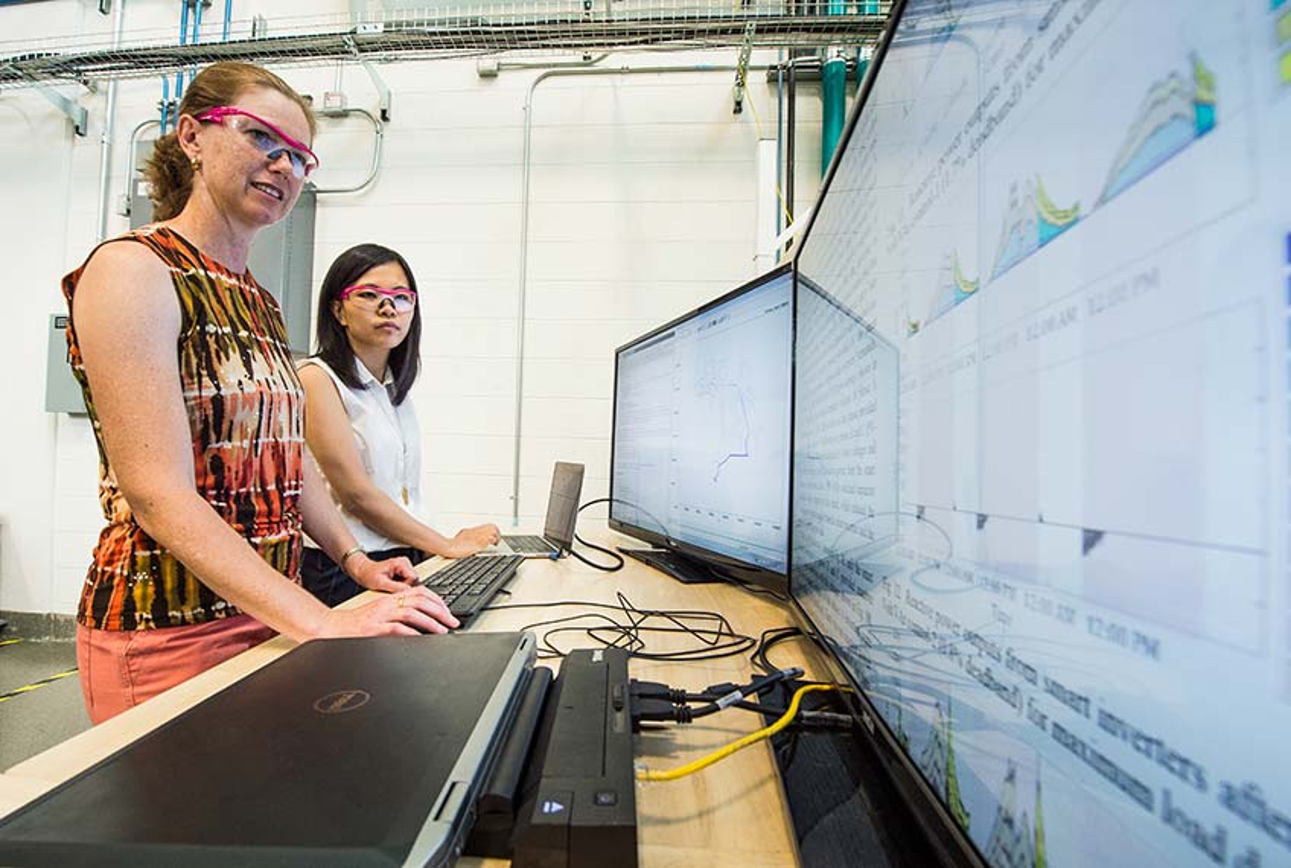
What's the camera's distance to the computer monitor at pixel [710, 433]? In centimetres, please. about 92.9 cm
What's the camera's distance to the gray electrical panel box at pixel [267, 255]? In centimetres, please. about 181.3 cm
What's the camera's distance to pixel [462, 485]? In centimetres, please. about 192.0 cm
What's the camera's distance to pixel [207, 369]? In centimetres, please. about 77.3 cm
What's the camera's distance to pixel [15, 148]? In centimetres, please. about 207.9 cm
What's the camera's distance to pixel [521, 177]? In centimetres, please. about 192.8 cm
